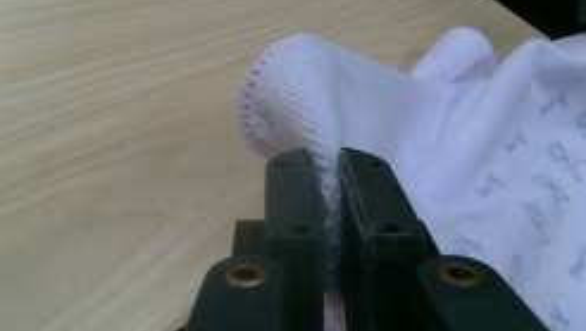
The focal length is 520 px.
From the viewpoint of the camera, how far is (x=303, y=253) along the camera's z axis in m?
0.077

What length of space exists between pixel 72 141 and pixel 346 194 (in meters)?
0.133

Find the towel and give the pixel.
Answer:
(532, 148)

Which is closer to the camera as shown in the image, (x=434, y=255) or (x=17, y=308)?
(x=434, y=255)

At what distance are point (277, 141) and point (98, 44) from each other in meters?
0.139

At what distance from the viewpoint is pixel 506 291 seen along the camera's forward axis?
6.7 centimetres

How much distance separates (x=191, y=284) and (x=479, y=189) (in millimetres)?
144

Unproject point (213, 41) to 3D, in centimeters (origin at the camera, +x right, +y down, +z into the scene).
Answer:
(-4.2, -6.5, 26.9)

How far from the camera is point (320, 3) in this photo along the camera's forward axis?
34.9 cm

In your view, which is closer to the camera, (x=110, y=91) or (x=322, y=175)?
(x=322, y=175)

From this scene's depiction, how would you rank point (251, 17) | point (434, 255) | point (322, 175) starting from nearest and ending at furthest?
point (434, 255)
point (322, 175)
point (251, 17)

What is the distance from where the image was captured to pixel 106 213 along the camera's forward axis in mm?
175

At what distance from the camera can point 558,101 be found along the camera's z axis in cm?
28.0

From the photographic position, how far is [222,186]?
0.205 metres

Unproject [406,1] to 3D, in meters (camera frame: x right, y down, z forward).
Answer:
(0.089, -0.130, 0.410)

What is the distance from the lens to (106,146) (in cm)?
19.5

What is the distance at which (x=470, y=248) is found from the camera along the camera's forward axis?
0.709 ft

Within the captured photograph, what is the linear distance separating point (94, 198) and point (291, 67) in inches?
3.62
